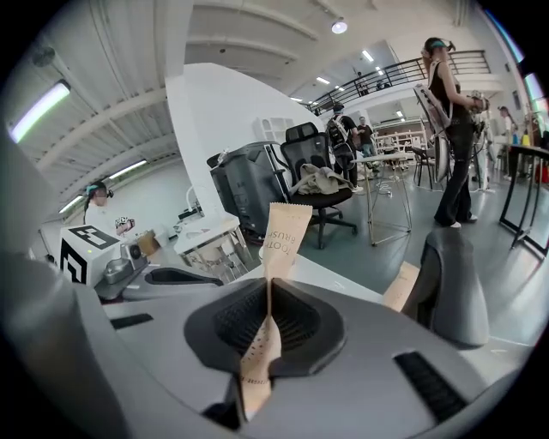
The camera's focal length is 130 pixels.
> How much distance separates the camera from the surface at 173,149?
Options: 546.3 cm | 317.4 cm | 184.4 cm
317.4 cm
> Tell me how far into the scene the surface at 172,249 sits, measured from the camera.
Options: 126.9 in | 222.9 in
126.9 in
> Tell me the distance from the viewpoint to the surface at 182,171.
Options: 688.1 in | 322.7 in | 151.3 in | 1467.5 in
151.3 in
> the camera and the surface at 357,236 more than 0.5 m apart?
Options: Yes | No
Yes
